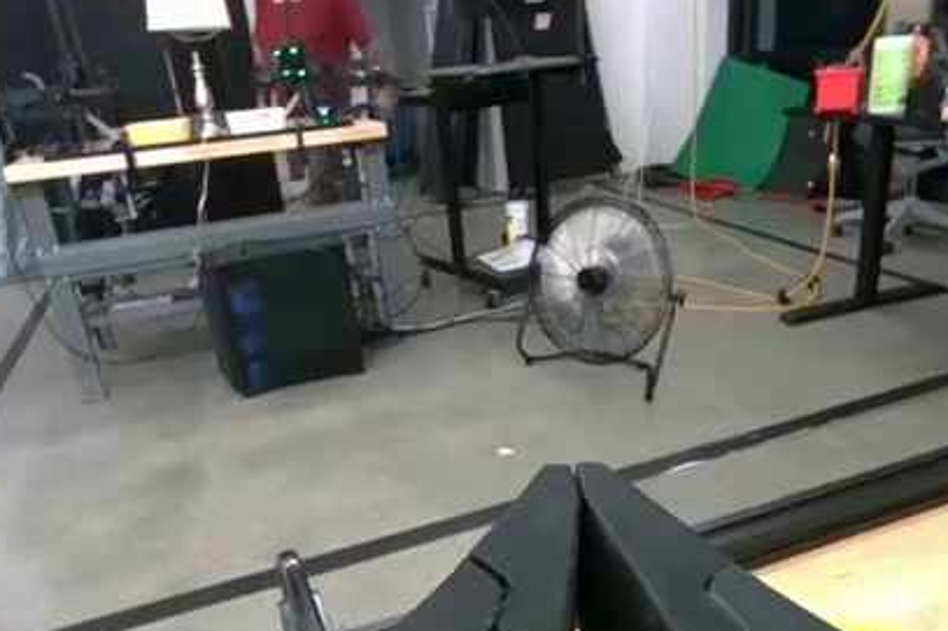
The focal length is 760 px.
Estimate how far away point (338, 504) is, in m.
1.919
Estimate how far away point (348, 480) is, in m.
2.011
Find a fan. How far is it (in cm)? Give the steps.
Pixel: (602, 296)
Opposite edges: (583, 361), (632, 203)
Apparent span = sqrt((632 - 583)**2 + (361 - 203)**2) = 165 px
Real span ~ 51.7 cm
Distance from the camera = focal length * real span / apparent span = 760 * 51.7 / 165 = 238.1 cm
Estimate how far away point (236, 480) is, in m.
2.058
